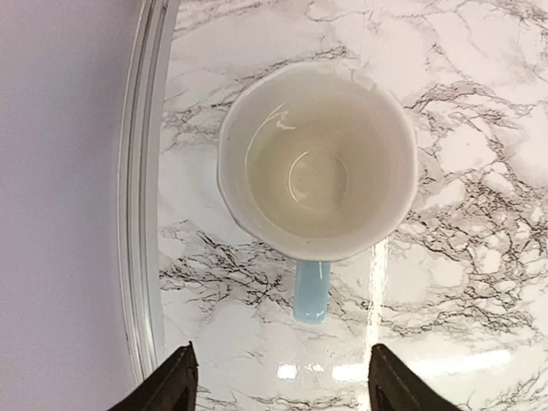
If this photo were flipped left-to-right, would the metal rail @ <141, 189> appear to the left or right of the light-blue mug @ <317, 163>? right
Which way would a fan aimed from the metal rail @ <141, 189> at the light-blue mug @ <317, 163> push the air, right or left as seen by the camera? right
